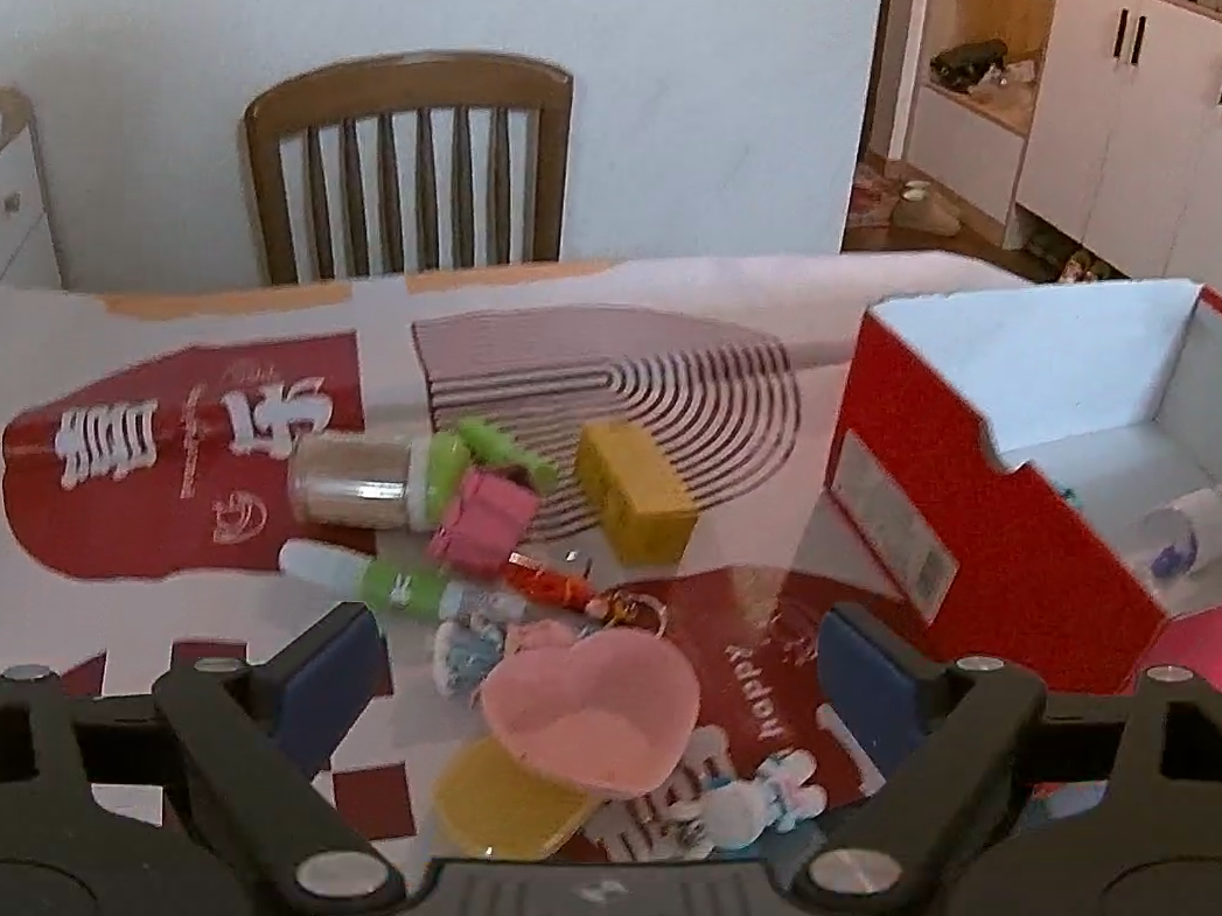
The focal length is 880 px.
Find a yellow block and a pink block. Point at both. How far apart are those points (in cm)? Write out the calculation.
Yellow block: pixel (639, 493), depth: about 38.7 cm
Pink block: pixel (481, 519), depth: about 37.1 cm
Offset across the image: about 6.9 cm
Depth offset = 38.7 - 37.1 = 1.6 cm
Distance = sqrt(offset across the image^2 + depth offset^2) = sqrt(6.9^2 + 1.6^2) = 7.1 cm
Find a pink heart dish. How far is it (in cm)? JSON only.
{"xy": [592, 714], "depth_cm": 28.7}
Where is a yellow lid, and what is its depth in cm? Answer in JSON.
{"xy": [504, 797], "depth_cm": 27.9}
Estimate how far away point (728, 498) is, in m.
0.436
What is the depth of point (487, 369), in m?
0.505
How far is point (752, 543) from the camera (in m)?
0.411
